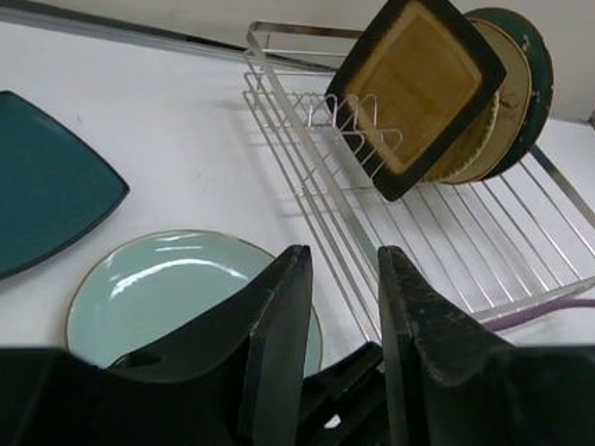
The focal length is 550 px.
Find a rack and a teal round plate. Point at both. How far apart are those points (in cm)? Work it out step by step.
Rack: pixel (506, 243), depth ≈ 69.4 cm
Teal round plate: pixel (162, 278), depth ≈ 46.9 cm
Offset across the image ≈ 35.6 cm
Depth offset = 69.4 − 46.9 = 22.5 cm
Straight-line distance = √(offset across the image² + depth offset²) = √(35.6² + 22.5²) = 42.1 cm
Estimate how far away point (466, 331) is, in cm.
8.6
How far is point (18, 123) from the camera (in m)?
0.50
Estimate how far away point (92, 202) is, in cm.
47.0
